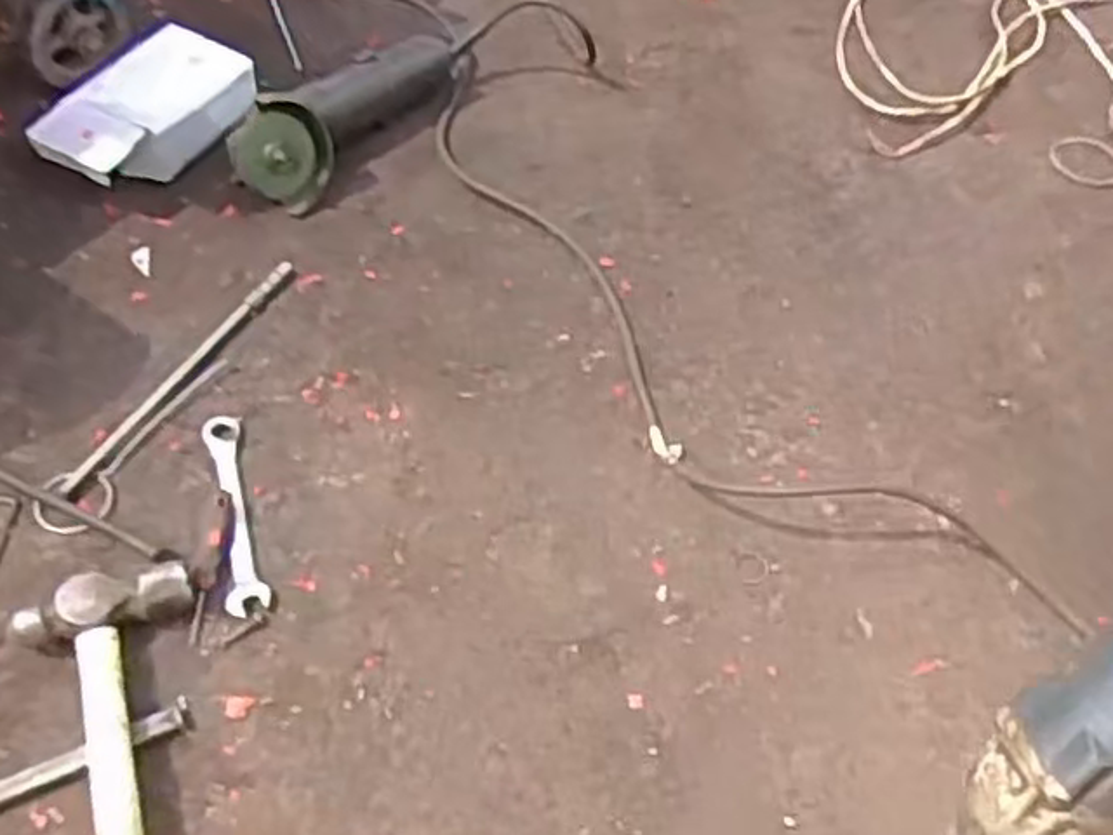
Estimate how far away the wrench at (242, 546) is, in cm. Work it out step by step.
Edges: (219, 415), (247, 618)
Real size across the line of sight ≈ 15.8 cm
Size in pixels = √((247 − 219)² + (618 − 415)²) = 205 px
Focal length ≈ 1130 px
Depth = focal length × real size / size in pixels = 1130 × 15.8 / 205 = 87.1 cm
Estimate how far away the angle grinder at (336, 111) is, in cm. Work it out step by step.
Edges: (264, 198), (434, 36)
Real size across the line of sight ≈ 23.6 cm
Size in pixels = √((434 − 264)² + (198 − 36)²) = 235 px
Depth = focal length × real size / size in pixels = 1130 × 23.6 / 235 = 113.5 cm
